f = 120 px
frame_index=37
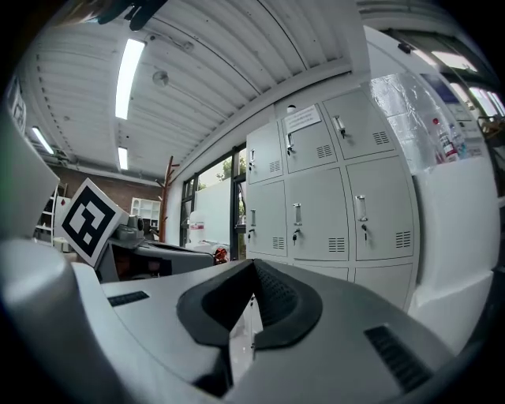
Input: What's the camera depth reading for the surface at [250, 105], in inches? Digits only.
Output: 59.3
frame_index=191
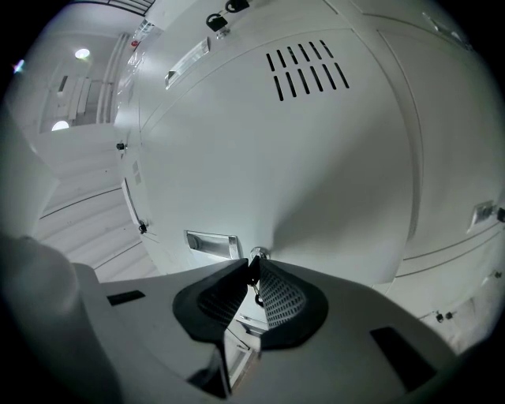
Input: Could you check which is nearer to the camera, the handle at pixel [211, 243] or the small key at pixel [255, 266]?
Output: small key
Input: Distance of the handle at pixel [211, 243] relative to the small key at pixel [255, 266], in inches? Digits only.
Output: 4.0
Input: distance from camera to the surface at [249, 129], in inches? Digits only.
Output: 4.1
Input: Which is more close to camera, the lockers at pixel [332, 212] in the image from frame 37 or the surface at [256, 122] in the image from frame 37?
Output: lockers at pixel [332, 212] in the image from frame 37
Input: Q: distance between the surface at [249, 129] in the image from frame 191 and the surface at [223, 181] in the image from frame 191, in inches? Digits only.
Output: 2.5
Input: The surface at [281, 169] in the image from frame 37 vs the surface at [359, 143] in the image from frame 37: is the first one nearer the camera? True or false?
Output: False.
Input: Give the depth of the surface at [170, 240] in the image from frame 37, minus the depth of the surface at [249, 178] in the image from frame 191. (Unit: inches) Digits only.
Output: 132.3
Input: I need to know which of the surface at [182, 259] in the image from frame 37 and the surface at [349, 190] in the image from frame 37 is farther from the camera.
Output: surface at [349, 190] in the image from frame 37
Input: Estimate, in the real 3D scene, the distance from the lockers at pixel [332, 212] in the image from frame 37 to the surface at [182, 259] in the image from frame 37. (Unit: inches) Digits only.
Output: 21.8
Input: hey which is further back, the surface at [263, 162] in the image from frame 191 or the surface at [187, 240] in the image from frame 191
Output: surface at [187, 240] in the image from frame 191
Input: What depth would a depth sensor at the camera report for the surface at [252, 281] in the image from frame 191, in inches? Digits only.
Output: 4.0
